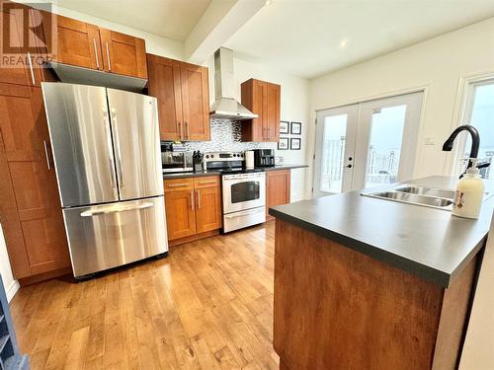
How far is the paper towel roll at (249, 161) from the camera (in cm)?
336.5
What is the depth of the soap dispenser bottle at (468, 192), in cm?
82.0
